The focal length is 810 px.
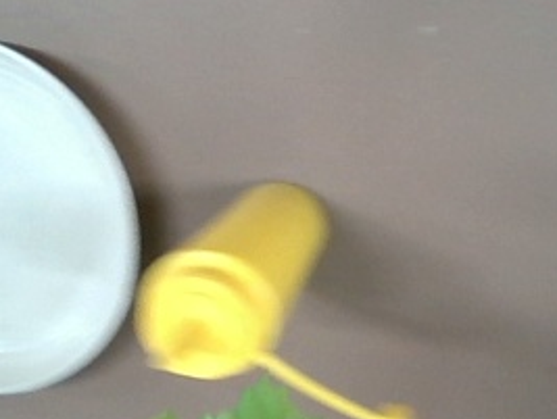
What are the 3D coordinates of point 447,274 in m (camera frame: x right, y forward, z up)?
(0.085, 0.405, -0.033)

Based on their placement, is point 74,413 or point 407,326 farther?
point 74,413

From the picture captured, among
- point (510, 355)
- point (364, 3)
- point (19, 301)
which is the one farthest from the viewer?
point (19, 301)

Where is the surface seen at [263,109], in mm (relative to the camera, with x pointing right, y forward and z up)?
(-7, 404, 49)

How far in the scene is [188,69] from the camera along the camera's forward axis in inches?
16.04

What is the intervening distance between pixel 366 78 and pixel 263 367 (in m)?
0.17

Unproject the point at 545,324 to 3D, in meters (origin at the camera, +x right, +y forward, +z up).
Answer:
(0.134, 0.401, -0.058)

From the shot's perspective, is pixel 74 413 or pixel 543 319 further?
pixel 74 413

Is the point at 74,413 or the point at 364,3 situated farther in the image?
the point at 74,413

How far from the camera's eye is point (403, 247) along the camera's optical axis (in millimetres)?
406

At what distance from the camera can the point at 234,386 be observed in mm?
447

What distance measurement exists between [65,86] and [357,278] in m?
0.18

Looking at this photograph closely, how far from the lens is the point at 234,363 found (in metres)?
0.28

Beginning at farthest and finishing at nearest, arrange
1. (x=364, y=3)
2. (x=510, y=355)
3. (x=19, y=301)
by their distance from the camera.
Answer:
1. (x=19, y=301)
2. (x=510, y=355)
3. (x=364, y=3)

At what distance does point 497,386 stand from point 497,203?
0.323ft

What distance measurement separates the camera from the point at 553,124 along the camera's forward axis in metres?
0.38

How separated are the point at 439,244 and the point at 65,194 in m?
0.20

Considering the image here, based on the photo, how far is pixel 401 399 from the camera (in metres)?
0.43

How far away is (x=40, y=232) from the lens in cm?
43.7

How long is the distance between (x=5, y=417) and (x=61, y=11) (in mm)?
243

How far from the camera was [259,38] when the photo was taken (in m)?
0.40

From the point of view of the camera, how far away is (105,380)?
0.46 m

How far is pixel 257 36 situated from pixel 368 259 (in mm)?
123
